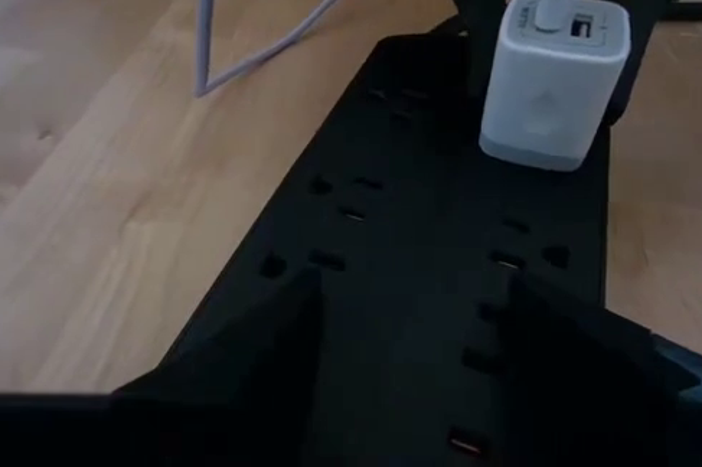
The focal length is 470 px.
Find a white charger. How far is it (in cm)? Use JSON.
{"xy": [562, 36], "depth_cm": 10.7}
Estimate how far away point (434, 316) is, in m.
0.100
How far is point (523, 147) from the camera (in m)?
0.124
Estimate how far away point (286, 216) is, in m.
0.114
